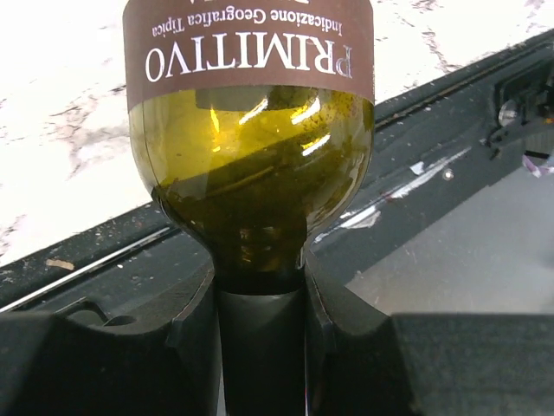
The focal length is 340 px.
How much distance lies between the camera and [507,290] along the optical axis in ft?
1.640

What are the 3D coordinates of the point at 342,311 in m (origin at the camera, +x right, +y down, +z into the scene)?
(0.015, 0.023, 0.079)

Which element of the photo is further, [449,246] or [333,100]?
[449,246]

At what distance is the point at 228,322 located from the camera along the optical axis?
10.6 centimetres

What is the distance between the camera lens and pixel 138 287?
0.225m

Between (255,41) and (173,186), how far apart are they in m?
0.041

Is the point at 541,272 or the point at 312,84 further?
the point at 541,272

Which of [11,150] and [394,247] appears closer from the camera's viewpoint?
[11,150]

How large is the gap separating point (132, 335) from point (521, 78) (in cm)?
44.1

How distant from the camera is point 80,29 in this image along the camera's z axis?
171mm

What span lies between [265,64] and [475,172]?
36.7 centimetres

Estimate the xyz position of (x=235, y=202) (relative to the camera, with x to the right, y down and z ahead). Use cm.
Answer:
(-1.1, -0.2, 8.6)

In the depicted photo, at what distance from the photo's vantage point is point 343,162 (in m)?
0.091

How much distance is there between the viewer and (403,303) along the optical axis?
0.377 meters

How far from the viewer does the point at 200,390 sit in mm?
91

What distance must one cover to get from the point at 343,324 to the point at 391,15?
270 mm

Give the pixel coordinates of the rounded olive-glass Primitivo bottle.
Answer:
[252, 173]

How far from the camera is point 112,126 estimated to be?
0.626ft
